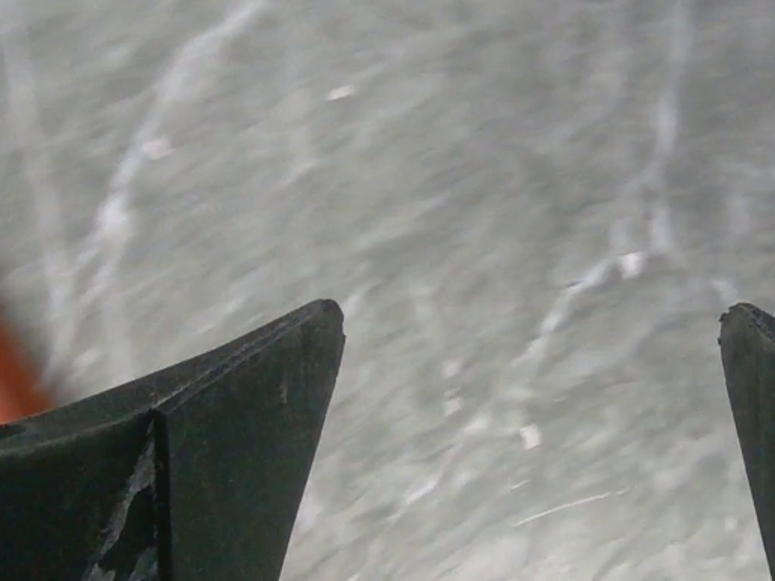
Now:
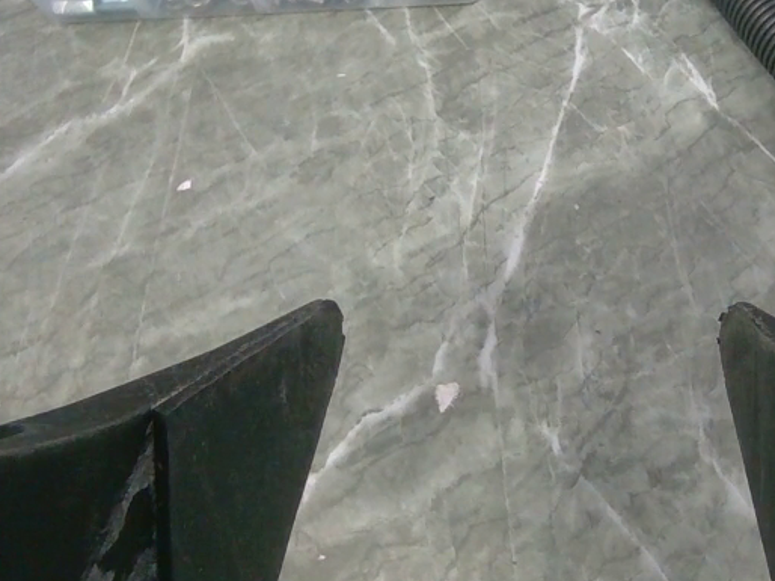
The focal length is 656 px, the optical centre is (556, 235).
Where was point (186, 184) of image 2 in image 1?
[338, 93]
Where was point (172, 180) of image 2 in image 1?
[322, 89]
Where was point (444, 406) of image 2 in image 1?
[630, 273]
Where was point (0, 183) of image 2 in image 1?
[165, 112]
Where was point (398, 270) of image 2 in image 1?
[563, 156]
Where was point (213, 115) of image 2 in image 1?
[338, 11]
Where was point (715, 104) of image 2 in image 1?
out of view
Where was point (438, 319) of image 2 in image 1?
[609, 198]
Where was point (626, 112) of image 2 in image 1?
out of view
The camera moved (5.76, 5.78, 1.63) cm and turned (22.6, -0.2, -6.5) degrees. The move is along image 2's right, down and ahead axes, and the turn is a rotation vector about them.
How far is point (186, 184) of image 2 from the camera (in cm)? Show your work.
Match in image 1: (338, 93)
Lens distortion: small
Corrected for the turn = (338, 93) rotated by (-22.6, 0.2, 6.5) degrees = (346, 331)
Disparity in x = 346 - 186 = 160 px
Pixels from centre = 346 - 556 = -210 px
Depth = (focal length * move right - pixels from centre * move ahead) / disparity = (656 * 5.76 - (-210) * 1.63) / 160 = (3778.56 - (-342.3)) / 160 = 4120.86 / 160 = 25.8 cm
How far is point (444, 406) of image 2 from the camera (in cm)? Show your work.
Match in image 1: (630, 273)
Lens distortion: small
Corrected for the turn = (630, 273) rotated by (-22.6, 0.2, 6.5) degrees = (620, 563)
Disparity in x = 620 - 444 = 176 px
Pixels from centre = 620 - 556 = 64 px
Depth = (focal length * move right - pixels from centre * move ahead) / disparity = (656 * 5.76 - 64 * 1.63) / 176 = (3778.56 - 104.32) / 176 = 3674.24 / 176 = 20.9 cm
